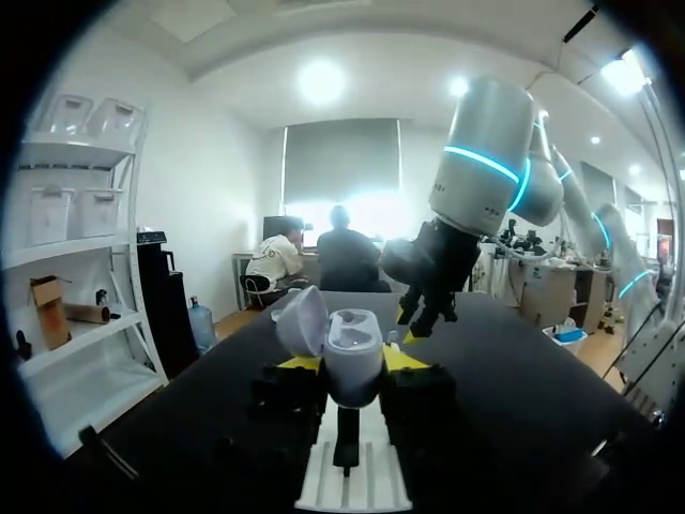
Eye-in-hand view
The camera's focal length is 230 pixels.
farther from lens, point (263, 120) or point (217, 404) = point (263, 120)
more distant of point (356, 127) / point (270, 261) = point (356, 127)
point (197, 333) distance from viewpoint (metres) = 1.38
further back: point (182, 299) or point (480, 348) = point (182, 299)
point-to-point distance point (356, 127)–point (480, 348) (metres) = 2.99
